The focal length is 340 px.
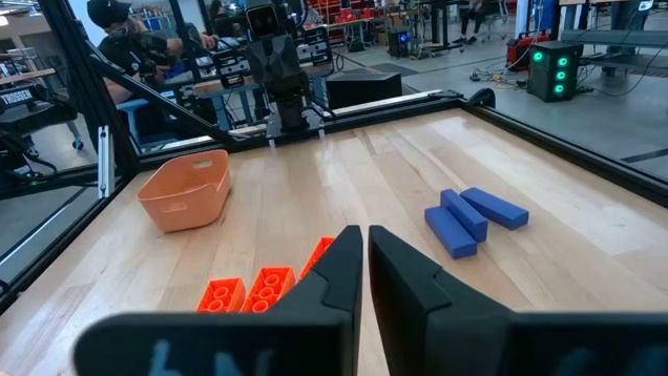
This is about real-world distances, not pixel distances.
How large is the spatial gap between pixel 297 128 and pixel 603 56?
3.740m

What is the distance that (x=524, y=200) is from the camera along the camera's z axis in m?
0.396

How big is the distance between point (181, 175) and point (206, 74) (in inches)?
68.53

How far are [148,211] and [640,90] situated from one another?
4.098 meters

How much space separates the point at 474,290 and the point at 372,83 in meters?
2.587

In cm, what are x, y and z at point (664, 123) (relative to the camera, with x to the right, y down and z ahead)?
(234.2, -45.7, 239.1)

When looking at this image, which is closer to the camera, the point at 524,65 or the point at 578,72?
the point at 578,72

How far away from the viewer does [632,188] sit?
375 millimetres

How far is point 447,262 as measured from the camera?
12.73 inches

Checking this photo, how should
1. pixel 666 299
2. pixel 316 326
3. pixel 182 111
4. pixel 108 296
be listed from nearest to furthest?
1. pixel 316 326
2. pixel 666 299
3. pixel 108 296
4. pixel 182 111

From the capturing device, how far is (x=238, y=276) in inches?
13.90

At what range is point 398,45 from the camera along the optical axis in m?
5.555

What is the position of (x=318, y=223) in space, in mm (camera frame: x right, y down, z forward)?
(-19, 44, 423)

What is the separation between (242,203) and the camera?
0.504m

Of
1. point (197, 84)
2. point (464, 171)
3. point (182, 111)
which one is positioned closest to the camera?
point (464, 171)

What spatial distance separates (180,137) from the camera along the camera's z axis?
2.000m

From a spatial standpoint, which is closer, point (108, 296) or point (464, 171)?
point (108, 296)

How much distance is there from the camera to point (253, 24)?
1.767 ft

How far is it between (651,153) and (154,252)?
107.47 inches

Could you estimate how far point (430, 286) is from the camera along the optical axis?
0.067 meters

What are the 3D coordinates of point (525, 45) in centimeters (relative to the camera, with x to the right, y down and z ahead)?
(224.0, -166.1, 392.6)

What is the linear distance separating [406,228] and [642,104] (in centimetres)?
348.5

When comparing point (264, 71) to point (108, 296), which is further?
point (264, 71)
